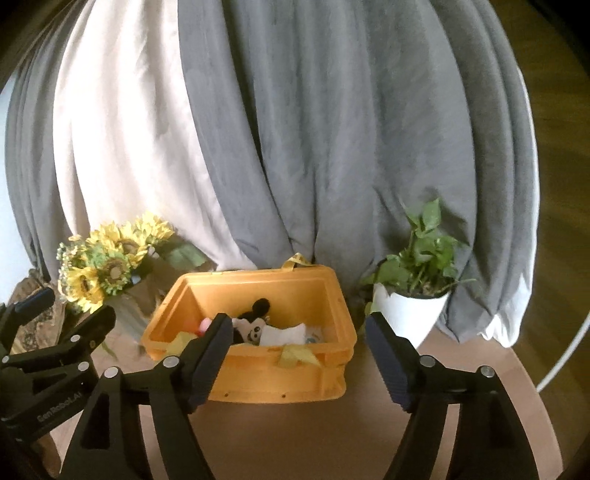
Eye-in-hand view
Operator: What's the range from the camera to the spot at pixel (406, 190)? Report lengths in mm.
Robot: 376
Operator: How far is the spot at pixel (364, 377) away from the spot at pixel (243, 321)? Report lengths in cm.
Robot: 23.3
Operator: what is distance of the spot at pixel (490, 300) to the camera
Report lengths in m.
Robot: 0.309
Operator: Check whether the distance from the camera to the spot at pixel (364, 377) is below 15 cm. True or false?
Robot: false
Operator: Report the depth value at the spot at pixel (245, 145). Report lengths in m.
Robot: 0.343
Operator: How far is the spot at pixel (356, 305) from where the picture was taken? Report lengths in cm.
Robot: 51.5
